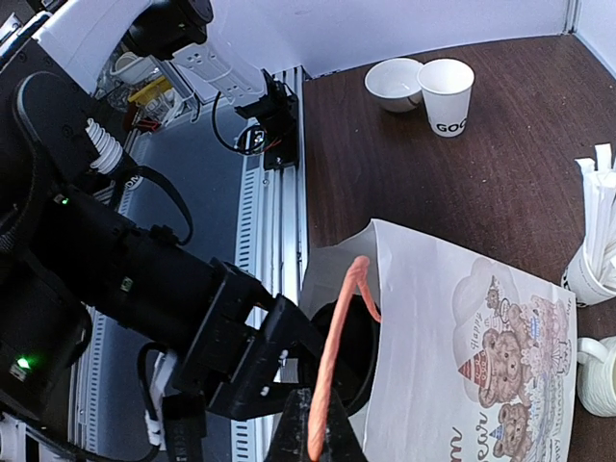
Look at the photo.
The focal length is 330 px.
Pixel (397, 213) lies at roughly 478 millimetres from the camera.
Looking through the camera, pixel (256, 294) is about 152 millimetres away.
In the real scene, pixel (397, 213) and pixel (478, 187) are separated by 135 millimetres, point to point.
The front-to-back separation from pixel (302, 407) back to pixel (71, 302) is 37 millimetres.
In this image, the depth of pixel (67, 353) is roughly 106 millimetres.
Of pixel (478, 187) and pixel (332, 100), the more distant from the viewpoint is pixel (332, 100).
